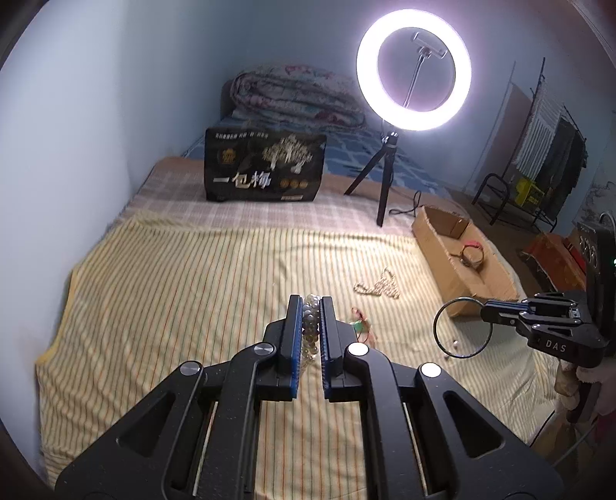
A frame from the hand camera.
### From where the camera stands, is point (x=490, y=179) or point (x=143, y=161) closer?
Point (x=143, y=161).

### Which one's nearer, point (x=469, y=335) or point (x=235, y=83)?
Point (x=469, y=335).

### How much farther into the scene does point (x=474, y=119) lie than point (x=383, y=381)?
About 1.439 m.

